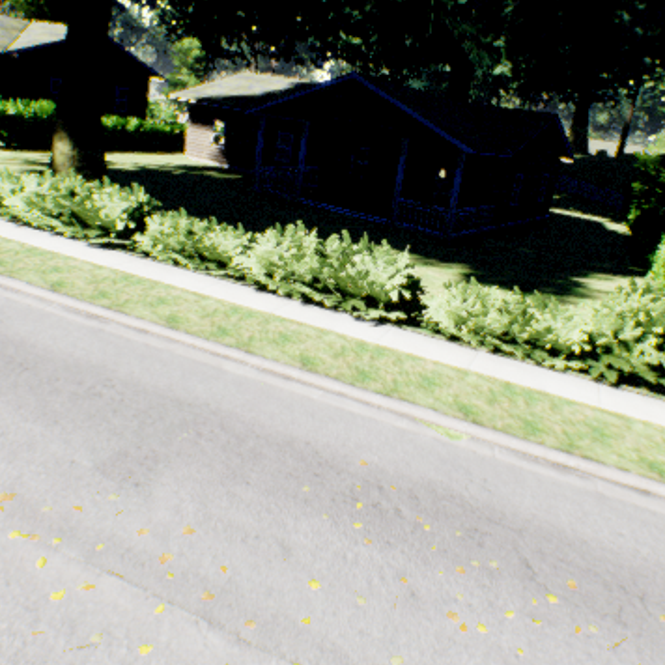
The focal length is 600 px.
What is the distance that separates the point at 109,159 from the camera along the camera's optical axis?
30.9 meters

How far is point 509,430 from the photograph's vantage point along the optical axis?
28.3ft

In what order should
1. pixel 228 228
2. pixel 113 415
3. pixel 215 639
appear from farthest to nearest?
pixel 228 228
pixel 113 415
pixel 215 639

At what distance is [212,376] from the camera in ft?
30.6

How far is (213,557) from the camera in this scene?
590 cm

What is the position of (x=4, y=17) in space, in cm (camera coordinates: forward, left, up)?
(3506, 1952, 1897)

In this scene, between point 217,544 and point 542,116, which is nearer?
point 217,544

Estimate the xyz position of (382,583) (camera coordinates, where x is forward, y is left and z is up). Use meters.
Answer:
(5.82, -0.48, -2.23)

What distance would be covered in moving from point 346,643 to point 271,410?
3.82 metres

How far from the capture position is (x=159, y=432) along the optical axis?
7.73 metres

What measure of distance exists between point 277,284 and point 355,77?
537 inches

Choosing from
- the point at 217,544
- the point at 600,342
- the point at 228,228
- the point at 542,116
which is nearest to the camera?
the point at 217,544

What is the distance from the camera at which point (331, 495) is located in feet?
22.8

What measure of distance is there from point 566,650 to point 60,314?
30.0 ft

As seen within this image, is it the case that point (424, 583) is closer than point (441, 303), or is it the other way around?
point (424, 583)

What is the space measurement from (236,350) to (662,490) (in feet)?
21.3

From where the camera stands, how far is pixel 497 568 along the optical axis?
6.16m

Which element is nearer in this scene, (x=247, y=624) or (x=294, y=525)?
(x=247, y=624)

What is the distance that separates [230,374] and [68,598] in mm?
4454

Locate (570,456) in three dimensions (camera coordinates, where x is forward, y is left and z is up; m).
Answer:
(8.17, -3.25, -1.63)

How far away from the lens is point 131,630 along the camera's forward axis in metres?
5.10

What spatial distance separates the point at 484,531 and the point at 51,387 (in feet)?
19.0

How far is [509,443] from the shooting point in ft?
27.6
